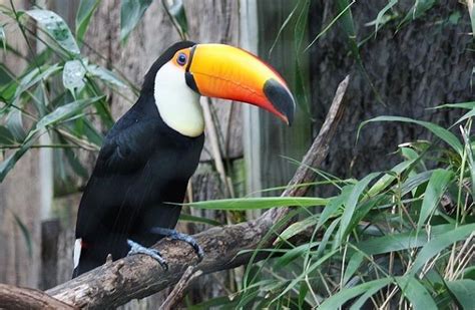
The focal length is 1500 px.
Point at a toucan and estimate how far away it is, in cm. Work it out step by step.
Location: (165, 149)
Opposite edges: (73, 276), (240, 49)
Apparent span = √((240 - 73)² + (276 - 49)²) = 282 px
Physical span ≈ 45.0 cm
Distance from the camera = focal length × physical span / apparent span = 1500 × 45.0 / 282 = 239.4 cm
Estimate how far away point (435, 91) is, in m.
2.440
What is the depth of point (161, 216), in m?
2.425
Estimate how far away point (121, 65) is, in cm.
278.5
